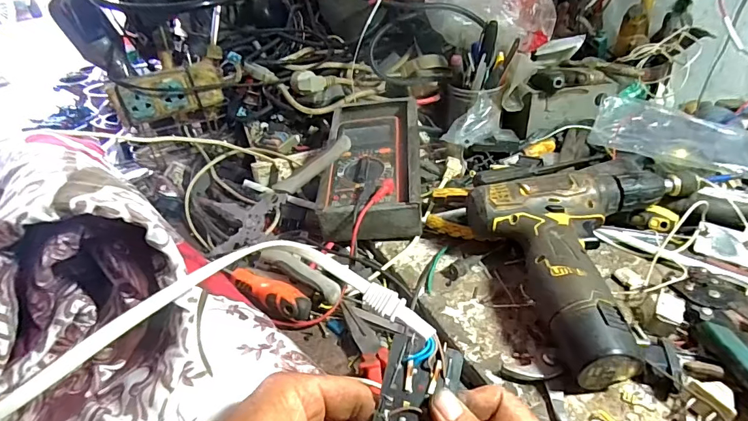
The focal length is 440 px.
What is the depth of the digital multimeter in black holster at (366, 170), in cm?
51.4
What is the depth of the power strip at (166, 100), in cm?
58.2
